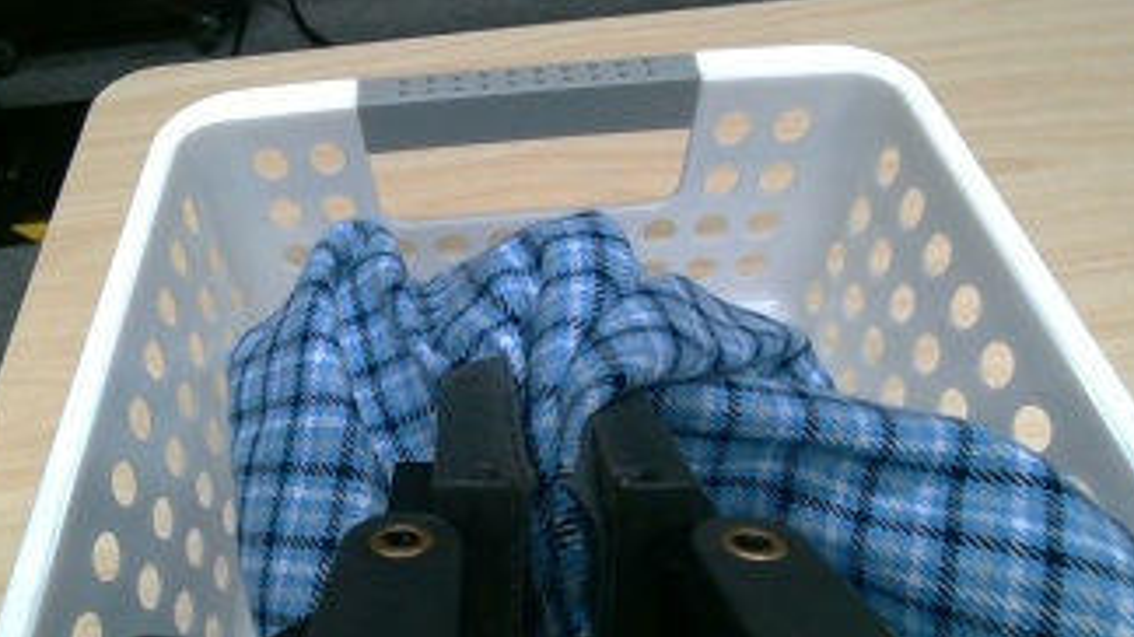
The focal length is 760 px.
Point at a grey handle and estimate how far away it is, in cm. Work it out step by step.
Location: (621, 96)
Edges: (361, 116), (699, 89)
Size in the image = √((699 − 361)² + (116 − 89)²) = 339 px
True size ≈ 7.9 cm
Distance from the camera = focal length × true size ÷ size in the image = 760 × 7.9 ÷ 339 = 17.7 cm
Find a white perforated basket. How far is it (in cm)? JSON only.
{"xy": [831, 218], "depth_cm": 19.5}
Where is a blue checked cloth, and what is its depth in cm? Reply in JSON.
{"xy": [985, 561], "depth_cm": 9.0}
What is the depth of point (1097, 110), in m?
0.27
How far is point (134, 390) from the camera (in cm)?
14.6
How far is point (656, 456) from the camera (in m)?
0.08
